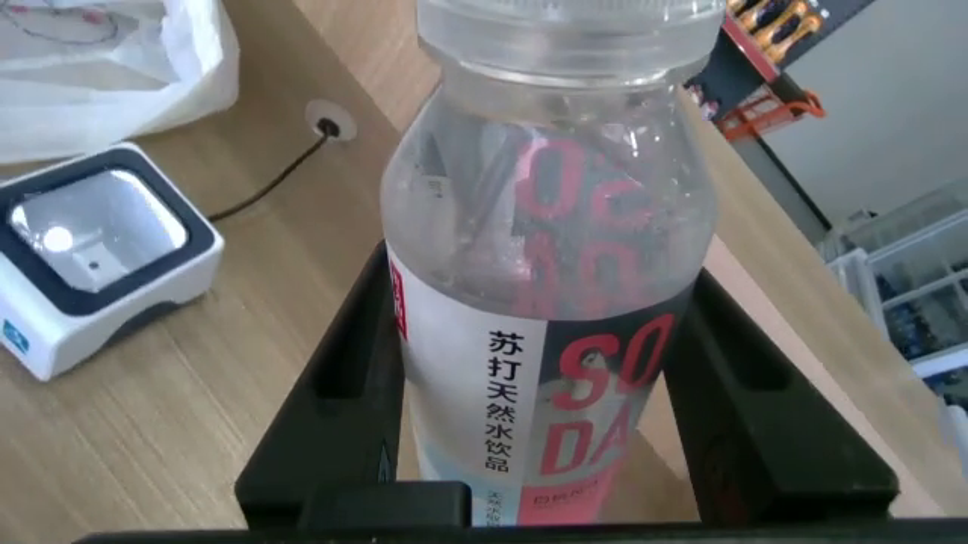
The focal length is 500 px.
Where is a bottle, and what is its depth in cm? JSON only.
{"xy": [552, 302], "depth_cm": 7.6}
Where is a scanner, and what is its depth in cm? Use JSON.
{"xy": [99, 248], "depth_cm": 27.6}
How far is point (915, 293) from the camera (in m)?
2.399
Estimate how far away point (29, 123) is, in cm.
33.5
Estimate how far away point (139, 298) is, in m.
0.277
